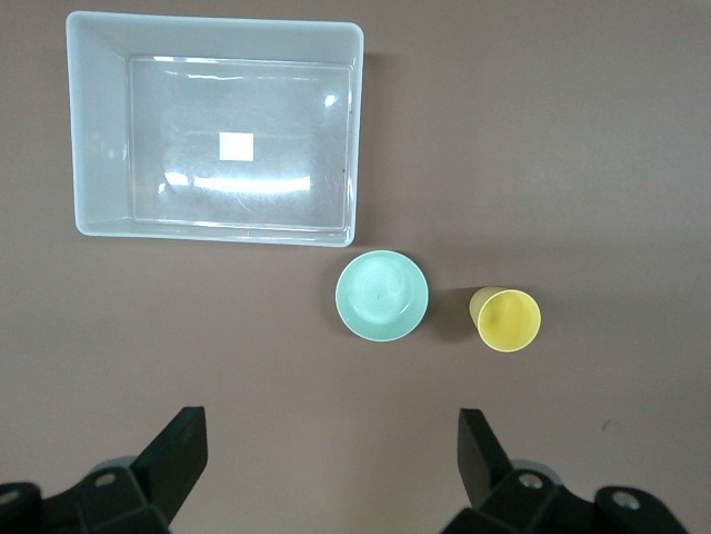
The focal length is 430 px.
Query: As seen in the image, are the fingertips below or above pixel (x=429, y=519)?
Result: above
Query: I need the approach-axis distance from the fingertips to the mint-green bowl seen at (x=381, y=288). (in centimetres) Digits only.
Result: 43.5
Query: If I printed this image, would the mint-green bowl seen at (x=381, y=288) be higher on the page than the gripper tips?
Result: yes
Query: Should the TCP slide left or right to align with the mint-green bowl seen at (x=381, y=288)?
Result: right
